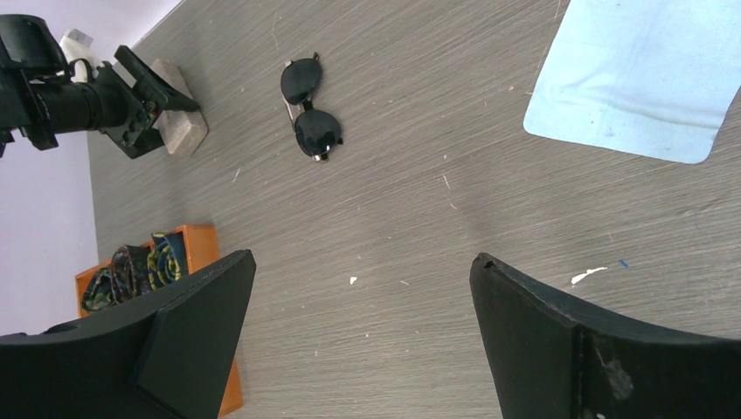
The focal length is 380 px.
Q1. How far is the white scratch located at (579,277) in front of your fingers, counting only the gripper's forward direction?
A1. Close to 7.9 cm.

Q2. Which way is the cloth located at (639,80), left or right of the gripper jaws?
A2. For the cloth located at (639,80), it's right.

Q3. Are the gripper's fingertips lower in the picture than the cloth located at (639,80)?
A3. Yes.

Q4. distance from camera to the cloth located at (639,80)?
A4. Estimated at 29.7 cm.

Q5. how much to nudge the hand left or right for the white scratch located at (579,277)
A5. Approximately 18.3 cm right.

